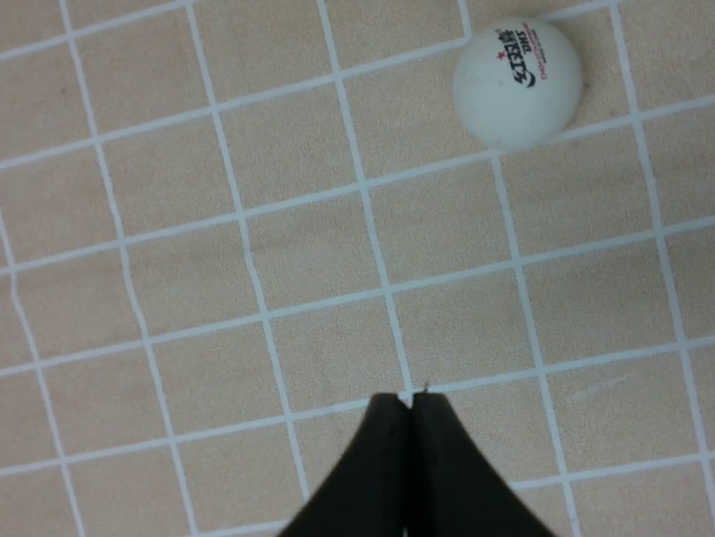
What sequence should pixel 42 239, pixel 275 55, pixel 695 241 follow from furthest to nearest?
pixel 42 239 > pixel 275 55 > pixel 695 241

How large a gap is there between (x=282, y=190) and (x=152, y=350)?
8.0 centimetres

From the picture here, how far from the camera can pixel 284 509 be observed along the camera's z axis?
0.843ft

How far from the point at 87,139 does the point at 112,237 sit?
38 millimetres

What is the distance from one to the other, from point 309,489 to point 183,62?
0.165 meters

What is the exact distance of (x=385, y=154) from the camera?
239 mm

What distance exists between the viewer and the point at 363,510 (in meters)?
0.078

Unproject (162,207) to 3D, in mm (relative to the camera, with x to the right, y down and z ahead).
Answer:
(-72, -23, 256)

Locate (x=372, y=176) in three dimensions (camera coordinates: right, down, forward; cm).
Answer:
(0.5, -3.3, 24.0)

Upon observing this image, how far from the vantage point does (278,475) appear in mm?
256

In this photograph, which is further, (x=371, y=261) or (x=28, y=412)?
(x=28, y=412)

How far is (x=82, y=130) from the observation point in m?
0.260

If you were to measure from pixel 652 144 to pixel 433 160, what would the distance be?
0.074 meters

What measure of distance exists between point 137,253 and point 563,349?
16.1 cm

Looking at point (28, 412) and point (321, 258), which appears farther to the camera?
point (28, 412)

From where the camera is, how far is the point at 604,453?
0.232 metres

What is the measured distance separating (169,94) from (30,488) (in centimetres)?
16.5

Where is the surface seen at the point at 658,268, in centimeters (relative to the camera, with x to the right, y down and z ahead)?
(10.2, 0.0, 22.4)

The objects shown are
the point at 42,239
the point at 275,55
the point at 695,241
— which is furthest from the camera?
the point at 42,239

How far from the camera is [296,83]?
0.243 metres

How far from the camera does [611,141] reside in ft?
0.733

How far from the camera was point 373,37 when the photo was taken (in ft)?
0.775

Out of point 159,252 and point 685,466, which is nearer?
point 685,466
